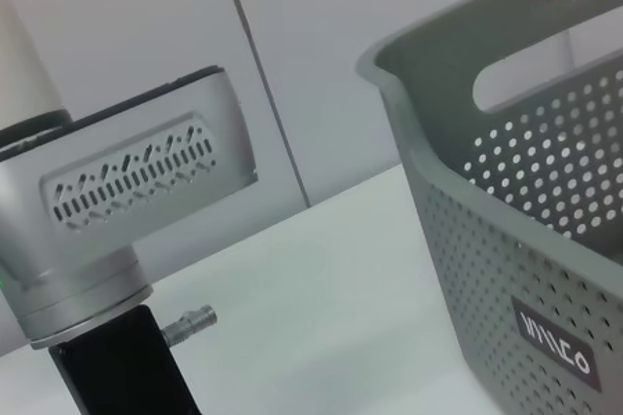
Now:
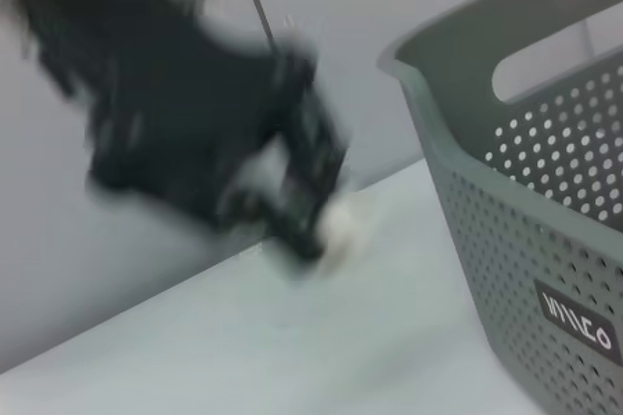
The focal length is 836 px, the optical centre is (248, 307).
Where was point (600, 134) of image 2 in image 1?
[580, 146]
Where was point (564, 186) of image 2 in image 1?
[542, 198]
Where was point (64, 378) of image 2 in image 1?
[29, 380]
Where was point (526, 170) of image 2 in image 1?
[505, 182]
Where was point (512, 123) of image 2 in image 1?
[492, 134]
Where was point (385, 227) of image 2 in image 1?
[361, 233]
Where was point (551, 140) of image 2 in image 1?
[531, 151]
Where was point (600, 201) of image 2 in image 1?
[578, 214]
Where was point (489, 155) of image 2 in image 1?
[468, 165]
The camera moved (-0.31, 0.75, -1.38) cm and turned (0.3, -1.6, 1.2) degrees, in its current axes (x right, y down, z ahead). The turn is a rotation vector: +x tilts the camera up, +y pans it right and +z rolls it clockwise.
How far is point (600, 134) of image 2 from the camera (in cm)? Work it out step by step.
In image 1: (580, 146)
Lens distortion: small
Without the rotation = (580, 146) rotated by (-0.3, 1.6, -1.2) degrees = (604, 141)
Disparity in y = 141 - 134 = 7 px, too small to triangulate
Estimated depth ≈ 49.6 cm
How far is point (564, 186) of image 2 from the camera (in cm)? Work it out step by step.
In image 1: (542, 198)
Lens distortion: small
Without the rotation = (542, 198) rotated by (-0.3, 1.6, -1.2) degrees = (566, 195)
Disparity in y = 195 - 186 = 9 px, too small to triangulate
Estimated depth ≈ 50.4 cm
